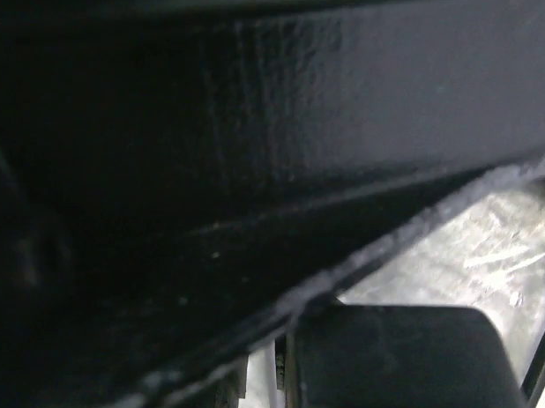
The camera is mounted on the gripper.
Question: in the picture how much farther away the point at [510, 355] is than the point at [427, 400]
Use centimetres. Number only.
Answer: 11.0

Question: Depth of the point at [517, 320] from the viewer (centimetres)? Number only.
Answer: 13.8

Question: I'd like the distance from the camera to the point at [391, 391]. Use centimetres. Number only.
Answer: 2.9

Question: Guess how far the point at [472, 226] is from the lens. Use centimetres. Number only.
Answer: 14.2

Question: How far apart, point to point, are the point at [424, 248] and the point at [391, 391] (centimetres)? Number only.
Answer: 12.7

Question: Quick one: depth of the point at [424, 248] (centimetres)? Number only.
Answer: 14.4

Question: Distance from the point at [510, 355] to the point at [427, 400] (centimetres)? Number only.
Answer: 14.5

